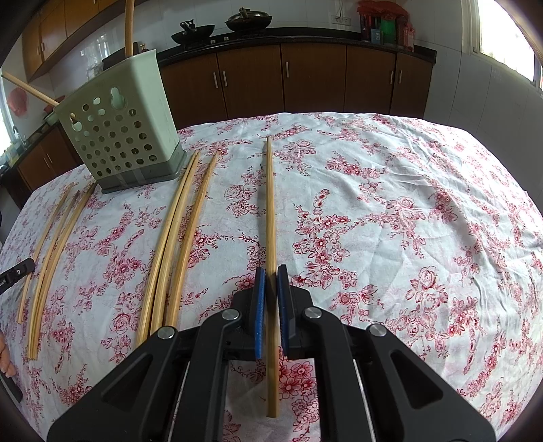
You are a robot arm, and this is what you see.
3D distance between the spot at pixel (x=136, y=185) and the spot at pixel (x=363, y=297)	26 cm
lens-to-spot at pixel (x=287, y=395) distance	8 cm
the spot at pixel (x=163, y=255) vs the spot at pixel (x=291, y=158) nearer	the spot at pixel (x=163, y=255)
